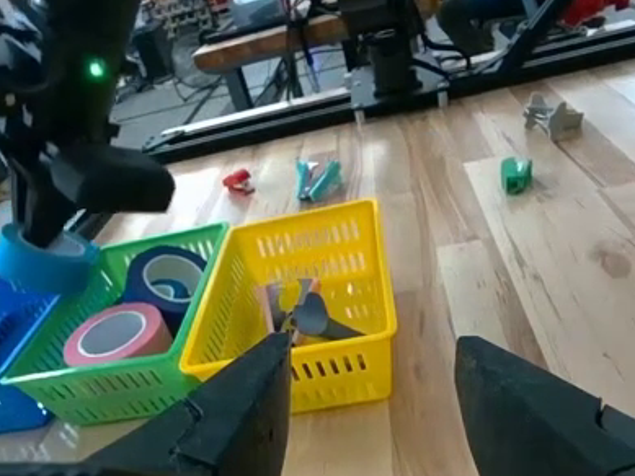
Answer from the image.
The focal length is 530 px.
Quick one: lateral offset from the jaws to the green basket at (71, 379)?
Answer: 15.5 centimeters left
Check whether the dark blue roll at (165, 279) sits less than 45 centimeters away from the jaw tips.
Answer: yes
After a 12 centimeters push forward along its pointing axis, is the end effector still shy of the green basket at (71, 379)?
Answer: yes
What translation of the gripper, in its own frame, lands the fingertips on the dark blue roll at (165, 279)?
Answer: 13.1 centimeters left, 7.9 centimeters down, 26.7 centimeters forward
